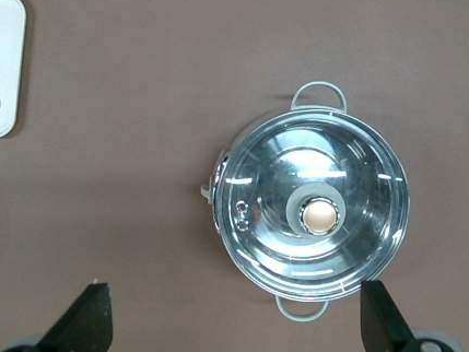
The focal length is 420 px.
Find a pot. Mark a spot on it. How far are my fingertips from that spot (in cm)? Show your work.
Where the fingertips would meet: at (236, 289), depth: about 16.4 cm
Pot: at (306, 192), depth: about 49.4 cm
Forward = object depth - fingertip depth = 49.4 - 16.4 = 33.0 cm
Right of the fingertips: about 6.0 cm
Down from the fingertips: about 0.8 cm
Distance = sqrt(forward^2 + right^2 + down^2) = sqrt(33.0^2 + 6.0^2 + 0.8^2) = 33.6 cm
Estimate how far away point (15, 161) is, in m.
0.642
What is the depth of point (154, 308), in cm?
65.4
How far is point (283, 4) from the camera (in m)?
0.648
